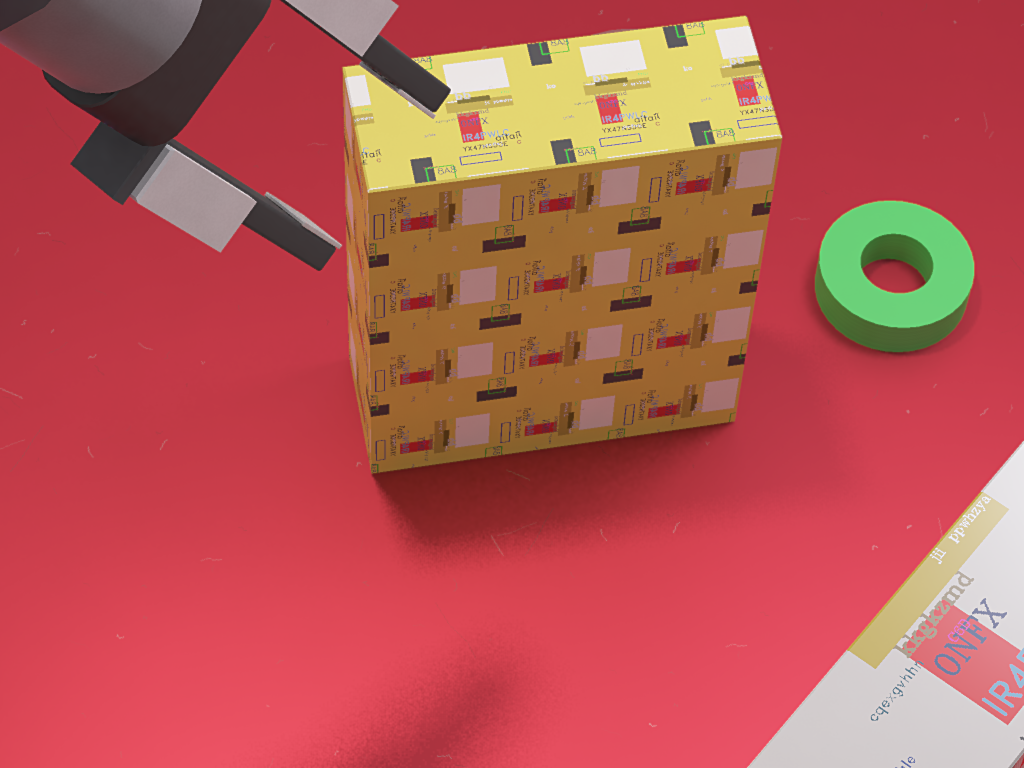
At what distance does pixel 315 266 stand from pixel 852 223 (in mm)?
382

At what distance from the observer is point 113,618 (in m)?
1.300

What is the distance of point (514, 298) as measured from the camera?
125.0cm

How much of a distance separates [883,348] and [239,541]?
29.3 cm

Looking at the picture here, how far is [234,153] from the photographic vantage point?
1431 mm

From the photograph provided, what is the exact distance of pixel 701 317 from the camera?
1.287m

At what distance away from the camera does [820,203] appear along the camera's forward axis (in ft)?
4.678

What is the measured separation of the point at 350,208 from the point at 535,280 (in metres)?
0.080

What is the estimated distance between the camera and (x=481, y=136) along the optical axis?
118.9 cm

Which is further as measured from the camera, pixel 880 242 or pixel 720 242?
pixel 880 242

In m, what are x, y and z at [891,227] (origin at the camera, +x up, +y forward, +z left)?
(0.069, 1.396, -0.167)

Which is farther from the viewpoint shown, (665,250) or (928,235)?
(928,235)

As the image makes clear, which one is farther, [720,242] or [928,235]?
[928,235]

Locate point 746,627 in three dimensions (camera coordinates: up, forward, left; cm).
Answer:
(-10.0, 130.7, -9.6)

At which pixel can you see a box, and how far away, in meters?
(556, 242), 1.223 meters

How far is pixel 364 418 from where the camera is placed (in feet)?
4.384

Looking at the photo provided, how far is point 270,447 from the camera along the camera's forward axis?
134.7 cm

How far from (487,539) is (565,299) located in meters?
0.124
